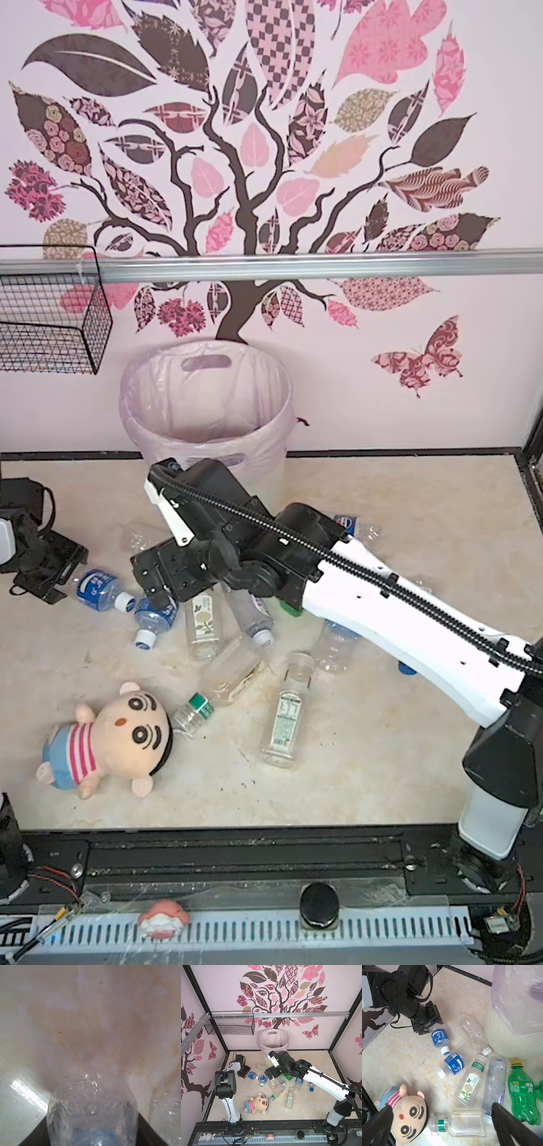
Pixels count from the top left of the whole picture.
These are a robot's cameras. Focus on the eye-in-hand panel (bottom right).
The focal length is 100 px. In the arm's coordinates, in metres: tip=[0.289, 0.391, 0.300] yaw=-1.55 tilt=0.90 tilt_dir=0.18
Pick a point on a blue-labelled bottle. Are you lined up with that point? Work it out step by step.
Blue-labelled bottle: at (440, 1037)
Spot straight below the gripper: (457, 1101)
Gap right in the picture ~ -0.044 m
Gap up in the picture ~ 0.198 m
Picture right, in the arm's axes = (cos(yaw), sin(yaw)) = (cos(-1.55), sin(-1.55)) = (0.021, -1.000)
Picture up, in the arm's axes = (-sin(yaw), cos(yaw)) = (1.000, 0.021)
Move = gap right * picture right + gap up * picture up = -0.044 * (0.021, -1.000) + 0.198 * (1.000, 0.021) = (0.197, 0.048) m
New position = tip + move = (0.289, 0.391) + (0.197, 0.048) = (0.486, 0.439) m
Length of the move = sqrt(0.197**2 + 0.048**2) = 0.203 m
Lined up (within 0.02 m)? 0.203 >= 0.02, so no
